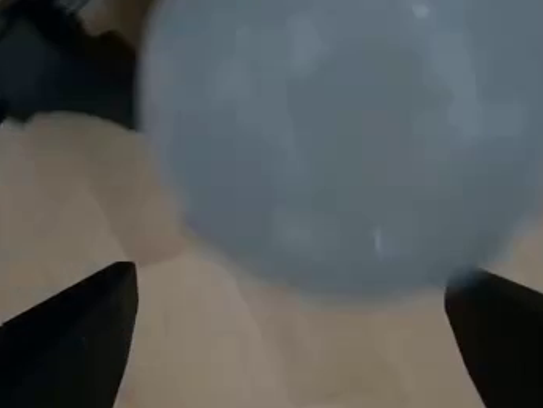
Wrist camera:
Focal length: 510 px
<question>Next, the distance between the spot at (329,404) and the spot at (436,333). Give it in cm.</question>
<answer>Straight line: 6.4 centimetres.</answer>
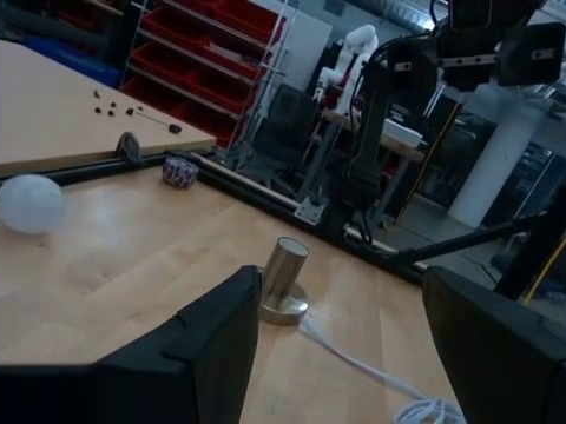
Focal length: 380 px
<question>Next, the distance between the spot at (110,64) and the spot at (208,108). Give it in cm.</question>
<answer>Straight line: 102.8 centimetres.</answer>
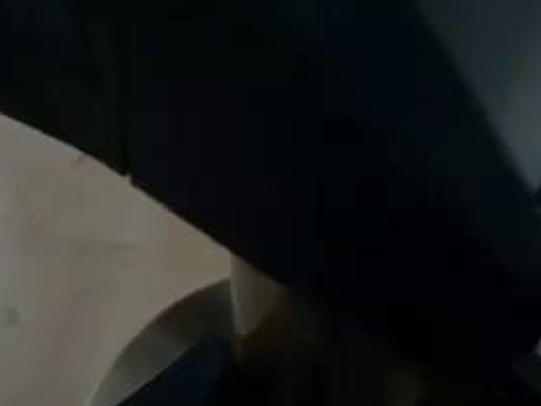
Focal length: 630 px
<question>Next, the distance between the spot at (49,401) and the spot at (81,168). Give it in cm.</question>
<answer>Straight line: 15.4 centimetres.</answer>
